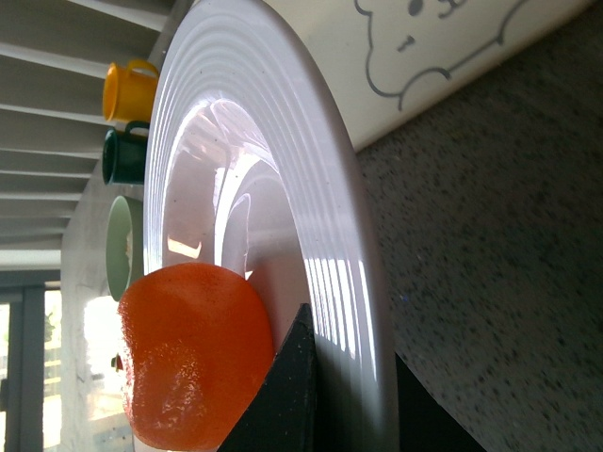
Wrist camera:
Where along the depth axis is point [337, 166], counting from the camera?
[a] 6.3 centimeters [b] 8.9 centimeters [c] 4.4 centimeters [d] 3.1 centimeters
[a]

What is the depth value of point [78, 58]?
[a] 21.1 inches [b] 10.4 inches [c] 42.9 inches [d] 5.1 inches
[a]

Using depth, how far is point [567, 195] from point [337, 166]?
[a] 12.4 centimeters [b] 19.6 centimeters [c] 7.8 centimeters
[a]

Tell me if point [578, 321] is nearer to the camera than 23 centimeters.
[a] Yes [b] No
[a]

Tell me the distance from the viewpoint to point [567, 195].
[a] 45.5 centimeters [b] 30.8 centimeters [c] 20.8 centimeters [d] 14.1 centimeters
[d]

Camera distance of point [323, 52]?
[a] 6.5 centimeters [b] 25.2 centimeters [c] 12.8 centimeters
[b]

